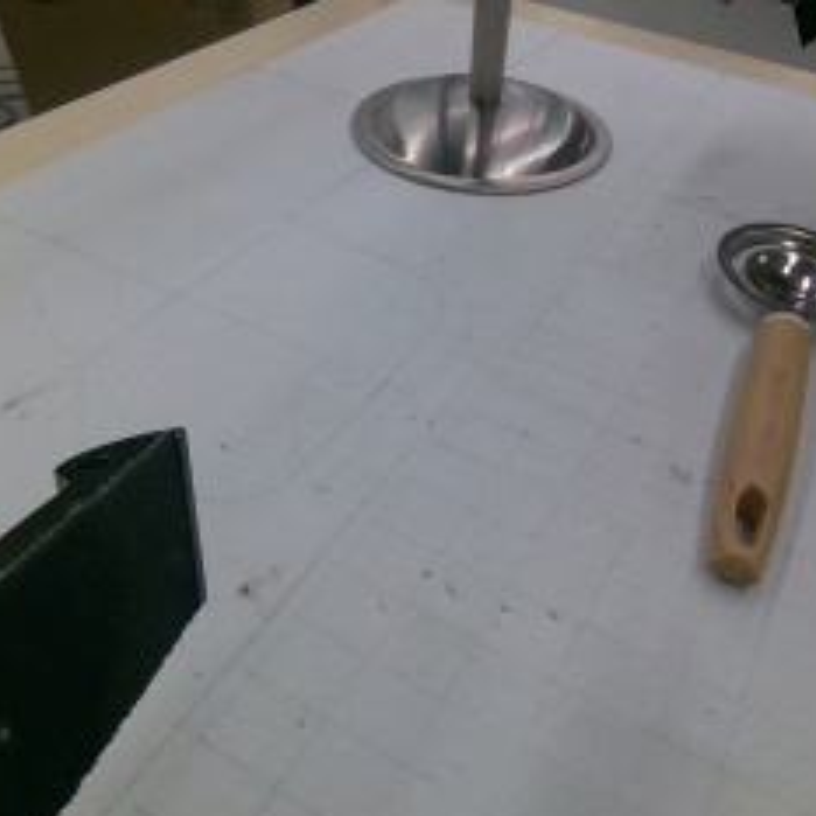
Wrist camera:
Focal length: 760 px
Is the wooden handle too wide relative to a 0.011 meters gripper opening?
yes
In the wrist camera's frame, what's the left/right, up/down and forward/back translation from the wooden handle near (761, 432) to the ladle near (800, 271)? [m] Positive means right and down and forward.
[0.049, -0.072, 0.087]
